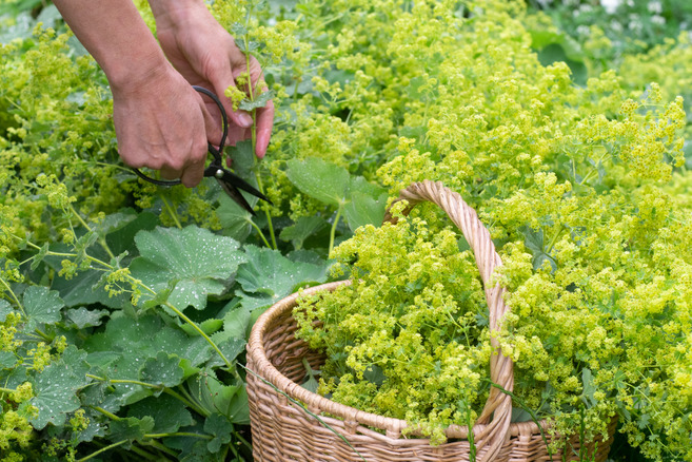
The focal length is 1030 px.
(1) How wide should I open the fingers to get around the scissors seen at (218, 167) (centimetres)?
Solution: 8.0
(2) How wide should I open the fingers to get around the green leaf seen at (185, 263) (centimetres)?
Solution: 9.8
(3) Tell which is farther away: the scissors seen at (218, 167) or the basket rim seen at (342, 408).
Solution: scissors
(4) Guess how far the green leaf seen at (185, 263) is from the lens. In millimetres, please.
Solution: 990
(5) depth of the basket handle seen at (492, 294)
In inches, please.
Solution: 29.2
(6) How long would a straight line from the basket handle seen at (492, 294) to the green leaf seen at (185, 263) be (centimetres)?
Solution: 34.8
